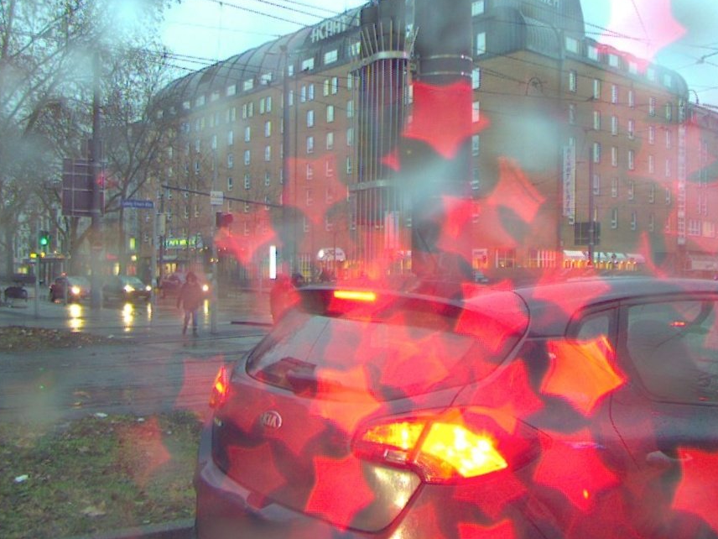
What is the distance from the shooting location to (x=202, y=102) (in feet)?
67.4

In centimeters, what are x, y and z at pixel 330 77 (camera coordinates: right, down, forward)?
(-23, -139, 625)

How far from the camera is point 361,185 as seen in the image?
626 centimetres

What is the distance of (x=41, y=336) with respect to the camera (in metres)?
17.0

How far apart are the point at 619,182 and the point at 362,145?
79.7 m

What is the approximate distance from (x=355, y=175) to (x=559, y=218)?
2733 inches

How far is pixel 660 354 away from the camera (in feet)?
10.7

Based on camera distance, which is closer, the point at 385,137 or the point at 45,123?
the point at 385,137

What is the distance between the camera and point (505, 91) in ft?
230

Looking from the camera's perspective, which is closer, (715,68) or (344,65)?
(344,65)

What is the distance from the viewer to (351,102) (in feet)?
21.1

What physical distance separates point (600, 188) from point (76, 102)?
53339 millimetres

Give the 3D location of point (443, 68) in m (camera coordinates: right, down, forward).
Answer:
(0.61, -1.46, 6.38)

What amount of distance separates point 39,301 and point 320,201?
31.5 m

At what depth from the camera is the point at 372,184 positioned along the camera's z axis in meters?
6.14

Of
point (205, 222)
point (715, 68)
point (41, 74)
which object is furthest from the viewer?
point (41, 74)

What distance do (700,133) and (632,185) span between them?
247ft

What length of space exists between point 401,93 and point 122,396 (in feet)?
18.5

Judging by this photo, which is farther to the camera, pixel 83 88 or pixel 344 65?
pixel 83 88

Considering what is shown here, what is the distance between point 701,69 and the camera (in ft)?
38.7

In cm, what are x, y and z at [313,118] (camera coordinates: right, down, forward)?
(-36, -110, 628)

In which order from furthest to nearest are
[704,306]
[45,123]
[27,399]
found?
1. [45,123]
2. [27,399]
3. [704,306]

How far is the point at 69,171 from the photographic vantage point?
36534 millimetres
